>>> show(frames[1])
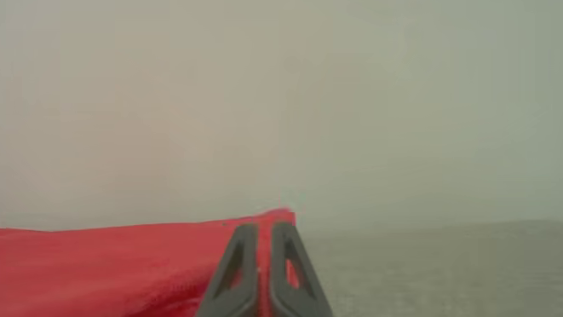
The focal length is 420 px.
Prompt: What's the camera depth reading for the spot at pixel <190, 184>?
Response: 37.0 cm.

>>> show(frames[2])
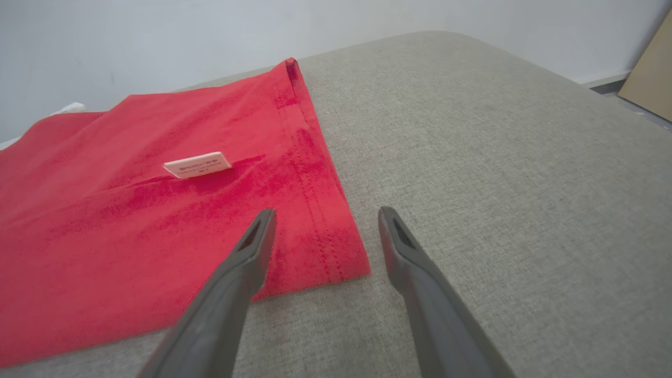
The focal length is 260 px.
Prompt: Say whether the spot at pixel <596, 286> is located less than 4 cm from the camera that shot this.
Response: No.

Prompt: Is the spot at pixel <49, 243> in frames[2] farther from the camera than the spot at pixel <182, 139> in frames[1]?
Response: No.

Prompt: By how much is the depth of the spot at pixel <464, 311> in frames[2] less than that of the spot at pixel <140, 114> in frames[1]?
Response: 28.0 cm.

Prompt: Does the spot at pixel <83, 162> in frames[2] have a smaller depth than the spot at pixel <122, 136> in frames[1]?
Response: Yes.

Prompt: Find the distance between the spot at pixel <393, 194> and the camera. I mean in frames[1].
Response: 39.7 cm.

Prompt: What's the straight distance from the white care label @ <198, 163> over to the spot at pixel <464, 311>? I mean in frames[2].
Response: 13.8 cm.

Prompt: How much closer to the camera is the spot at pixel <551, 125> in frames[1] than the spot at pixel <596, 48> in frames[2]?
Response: 23.2 cm.

